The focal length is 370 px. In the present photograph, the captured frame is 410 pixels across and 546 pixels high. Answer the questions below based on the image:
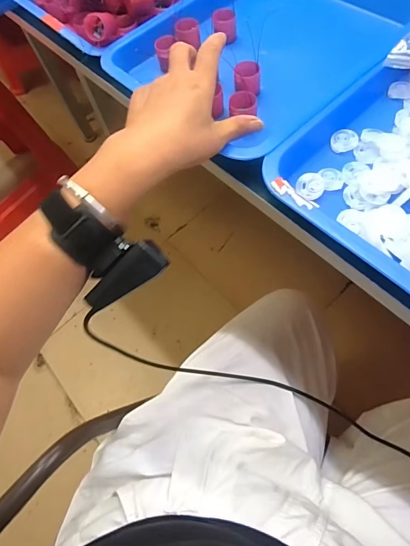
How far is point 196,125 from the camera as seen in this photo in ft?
0.97

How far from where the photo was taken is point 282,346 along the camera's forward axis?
537mm

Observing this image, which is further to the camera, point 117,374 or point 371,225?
point 117,374

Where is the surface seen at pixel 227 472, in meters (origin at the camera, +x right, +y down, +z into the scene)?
(0.024, 0.218, 0.426)

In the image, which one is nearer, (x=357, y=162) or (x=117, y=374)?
(x=357, y=162)

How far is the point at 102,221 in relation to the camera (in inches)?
10.88

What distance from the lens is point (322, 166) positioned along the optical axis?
0.36 m

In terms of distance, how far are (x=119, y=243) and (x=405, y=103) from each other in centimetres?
32.8

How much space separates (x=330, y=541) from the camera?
384 mm

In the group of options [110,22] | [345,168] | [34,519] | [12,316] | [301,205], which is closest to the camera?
[12,316]

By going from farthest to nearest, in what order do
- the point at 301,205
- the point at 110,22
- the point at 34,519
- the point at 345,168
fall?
the point at 34,519 > the point at 110,22 > the point at 345,168 > the point at 301,205

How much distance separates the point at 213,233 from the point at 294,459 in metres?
0.84

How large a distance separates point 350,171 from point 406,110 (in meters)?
0.10

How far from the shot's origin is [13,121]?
1070 mm

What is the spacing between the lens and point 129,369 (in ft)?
3.46

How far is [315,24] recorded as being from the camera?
466 millimetres

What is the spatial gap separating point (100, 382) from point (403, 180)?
957mm

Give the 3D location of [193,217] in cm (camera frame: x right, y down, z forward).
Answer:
(-4.0, -19.8, 128.6)

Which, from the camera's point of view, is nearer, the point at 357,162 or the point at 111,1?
the point at 357,162

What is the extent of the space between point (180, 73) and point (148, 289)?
83.5 cm

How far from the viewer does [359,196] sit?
1.103 feet

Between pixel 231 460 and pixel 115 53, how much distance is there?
498 mm

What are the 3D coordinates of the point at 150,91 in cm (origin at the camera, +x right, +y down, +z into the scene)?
(-4.8, -15.9, 31.2)
